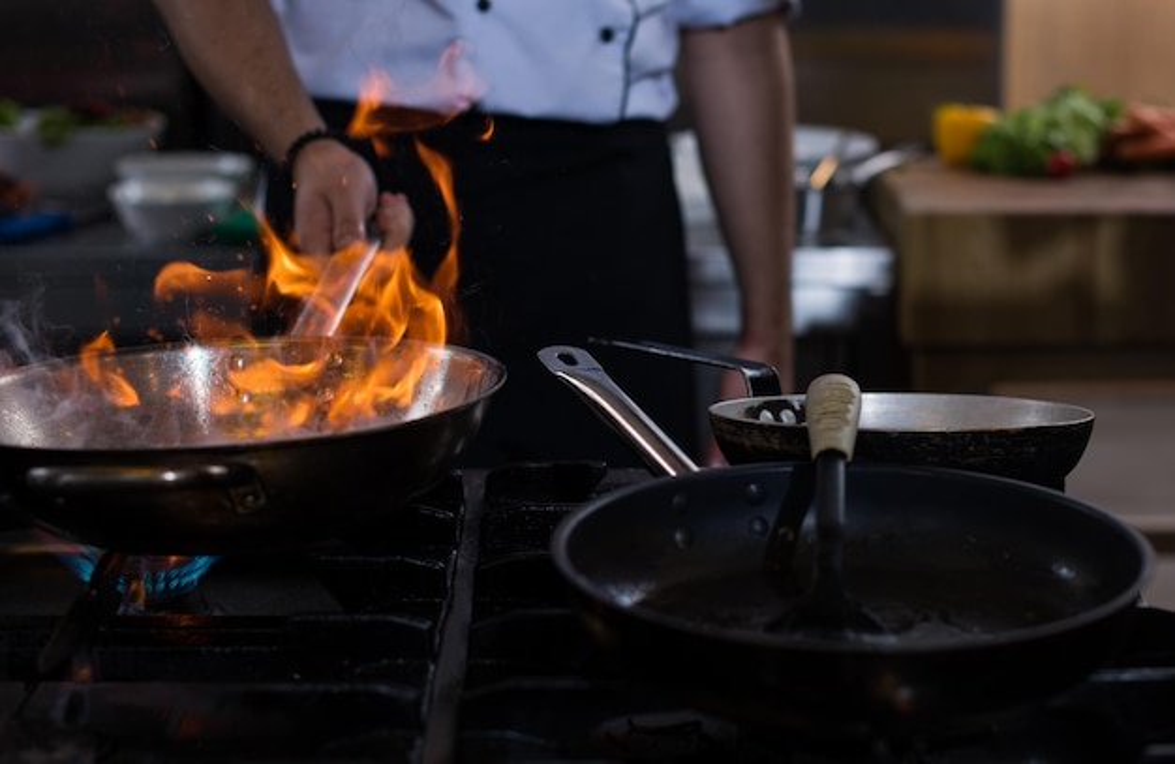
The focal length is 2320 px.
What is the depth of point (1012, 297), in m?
2.393
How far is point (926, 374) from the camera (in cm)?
241.4
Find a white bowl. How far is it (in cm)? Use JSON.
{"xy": [186, 166], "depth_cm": 257.3}
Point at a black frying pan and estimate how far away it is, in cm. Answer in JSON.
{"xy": [907, 562], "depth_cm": 124.4}
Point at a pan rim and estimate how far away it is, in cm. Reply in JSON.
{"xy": [860, 648], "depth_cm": 107.9}
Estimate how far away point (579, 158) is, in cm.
194.2
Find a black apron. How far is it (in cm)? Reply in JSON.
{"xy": [552, 269], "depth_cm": 193.5}
